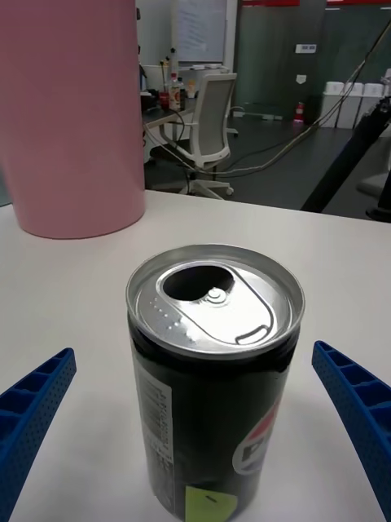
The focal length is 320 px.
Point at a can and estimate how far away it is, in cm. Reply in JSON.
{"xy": [213, 351], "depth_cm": 7.6}
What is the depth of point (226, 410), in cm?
8.5
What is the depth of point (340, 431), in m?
0.165
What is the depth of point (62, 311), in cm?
24.0
